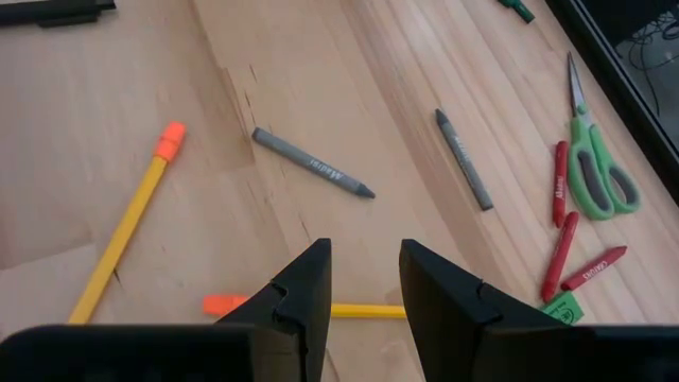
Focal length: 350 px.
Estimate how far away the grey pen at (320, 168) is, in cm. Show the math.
Physical size ≈ 8.8 cm
Endpoints: (254, 133), (373, 197)
Size in the image = sqrt((373 - 254)^2 + (197 - 133)^2) = 135 px
Depth = focal length * physical size / size in the image = 350 * 8.8 / 135 = 22.8 cm
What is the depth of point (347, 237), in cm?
21.8
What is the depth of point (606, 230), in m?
0.296
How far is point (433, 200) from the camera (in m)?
0.249
